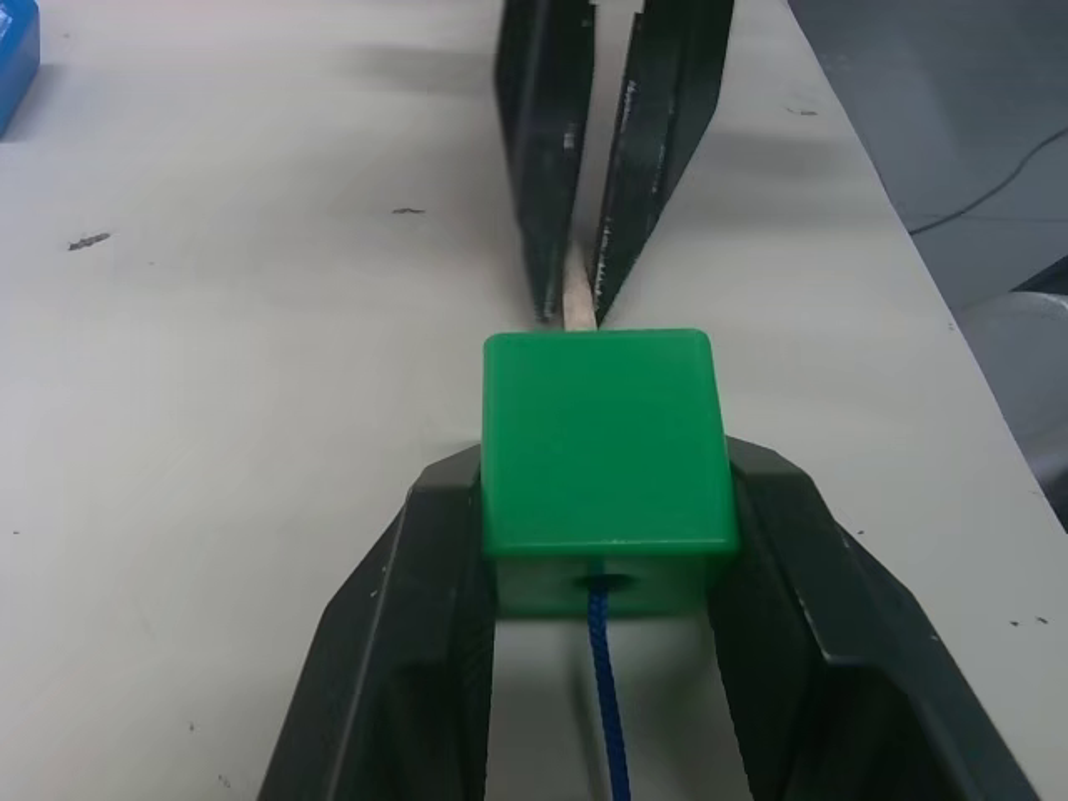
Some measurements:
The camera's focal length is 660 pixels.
Estimate depth: the green block at (606, 471). Tell me briefly. Maybe 2.9 inches.
To grasp the green block at (606, 471), what opening width is needed? Tell me briefly. It's about 1.1 inches across.
